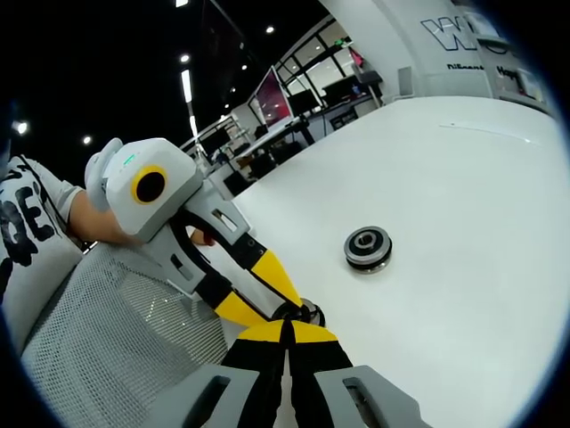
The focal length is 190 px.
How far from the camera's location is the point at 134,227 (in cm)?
10.3

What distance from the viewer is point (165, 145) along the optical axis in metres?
0.098

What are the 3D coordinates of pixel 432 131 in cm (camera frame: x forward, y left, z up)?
(28.2, -32.1, 21.3)

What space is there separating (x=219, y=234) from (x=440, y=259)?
0.180 m

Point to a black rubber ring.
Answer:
[367,262]

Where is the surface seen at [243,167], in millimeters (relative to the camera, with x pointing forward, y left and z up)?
(4226, 1035, 1440)

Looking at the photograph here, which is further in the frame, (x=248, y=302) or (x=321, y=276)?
(x=321, y=276)

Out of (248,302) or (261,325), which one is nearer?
(261,325)

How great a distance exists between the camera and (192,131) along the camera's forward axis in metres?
4.470

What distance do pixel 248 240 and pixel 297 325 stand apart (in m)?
0.071

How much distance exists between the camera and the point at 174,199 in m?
0.124

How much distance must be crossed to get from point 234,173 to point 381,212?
3.997 metres

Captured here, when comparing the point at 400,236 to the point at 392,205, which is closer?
the point at 400,236

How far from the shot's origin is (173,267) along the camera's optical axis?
0.124m

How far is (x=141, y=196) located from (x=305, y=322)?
0.145 metres

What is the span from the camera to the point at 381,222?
0.604ft

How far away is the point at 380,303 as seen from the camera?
0.121 m

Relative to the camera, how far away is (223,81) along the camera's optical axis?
10.292ft
